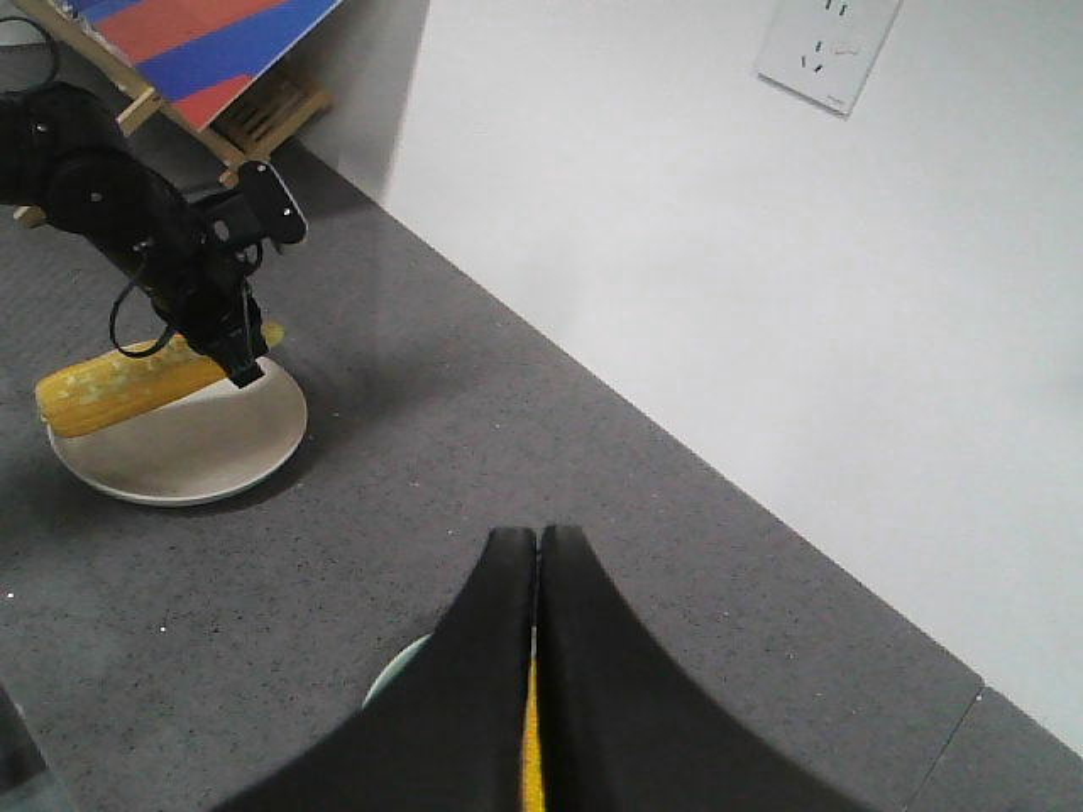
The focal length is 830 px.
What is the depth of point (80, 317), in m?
0.782
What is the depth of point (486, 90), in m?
0.889
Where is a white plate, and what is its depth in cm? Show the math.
Pixel: (212, 444)
Edge pixels: (85, 481), (304, 407)
Size in pixels = √((304 - 85)² + (481 - 407)²) = 231 px
Physical size ≈ 17.7 cm
Depth = focal length · physical size / size in pixels = 830 · 17.7 / 231 = 63.6 cm
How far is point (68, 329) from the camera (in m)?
0.766
